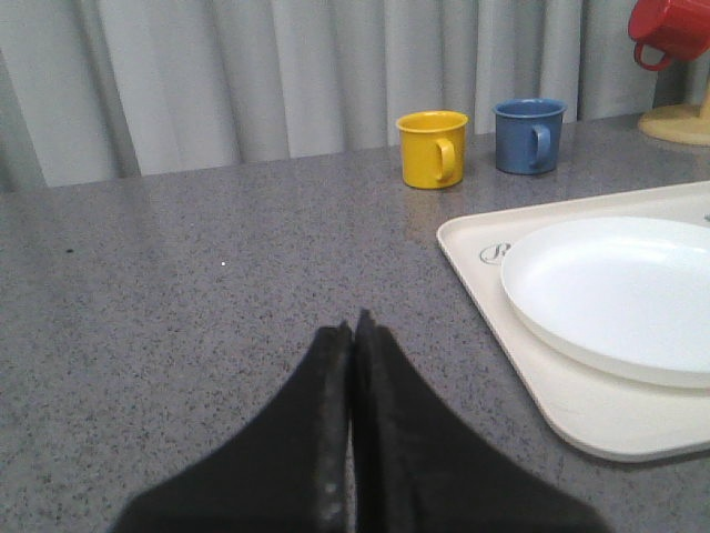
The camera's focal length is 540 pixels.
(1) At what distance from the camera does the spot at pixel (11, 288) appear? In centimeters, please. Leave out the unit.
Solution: 47.9
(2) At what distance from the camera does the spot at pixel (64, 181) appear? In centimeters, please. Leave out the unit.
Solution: 72.4
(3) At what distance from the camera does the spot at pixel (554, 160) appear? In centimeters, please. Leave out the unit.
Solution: 60.6
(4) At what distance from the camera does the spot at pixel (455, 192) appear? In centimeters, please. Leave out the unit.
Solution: 58.3
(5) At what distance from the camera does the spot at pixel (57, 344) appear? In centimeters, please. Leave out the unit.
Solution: 39.6
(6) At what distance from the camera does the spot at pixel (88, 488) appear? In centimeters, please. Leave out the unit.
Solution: 27.8
